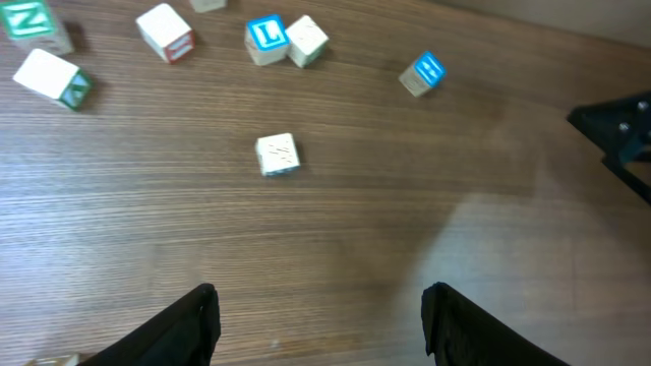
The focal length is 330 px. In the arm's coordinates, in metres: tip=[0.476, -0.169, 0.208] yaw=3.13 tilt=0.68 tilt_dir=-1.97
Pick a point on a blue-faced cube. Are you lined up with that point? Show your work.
Blue-faced cube: at (423, 74)
Going straight down, the gripper lands at: (254, 257)
Error right in the image: about 0.163 m
Error up in the image: about 0.188 m
Image right, in the arm's axes = (cos(yaw), sin(yaw)) = (cos(3.13), sin(3.13)) = (-1.000, 0.012)
Image up, in the arm's axes = (-sin(yaw), cos(yaw)) = (-0.012, -1.000)
Move = error right * image right + error up * image up = 0.163 * (-1.000, 0.012) + 0.188 * (-0.012, -1.000) = (-0.165, -0.186) m
Target = tip + move = (0.476, -0.169) + (-0.165, -0.186) = (0.311, -0.355) m
Length of the move = sqrt((-0.165)^2 + (-0.186)^2) = 0.249 m
Lined up (within 0.02 m)? 0.249 >= 0.02, so no
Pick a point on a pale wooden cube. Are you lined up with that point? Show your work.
Pale wooden cube: at (166, 31)
Going straight down, the gripper lands at: (254, 257)
Error right in the image: about -0.084 m
Error up in the image: about 0.188 m
Image right, in the arm's axes = (cos(yaw), sin(yaw)) = (cos(3.13), sin(3.13)) = (-1.000, 0.012)
Image up, in the arm's axes = (-sin(yaw), cos(yaw)) = (-0.012, -1.000)
Move = error right * image right + error up * image up = -0.084 * (-1.000, 0.012) + 0.188 * (-0.012, -1.000) = (0.082, -0.189) m
Target = tip + move = (0.476, -0.169) + (0.082, -0.189) = (0.558, -0.358) m
Length of the move = sqrt(0.082^2 + (-0.189)^2) = 0.206 m
Lined up (within 0.02 m)? 0.206 >= 0.02, so no
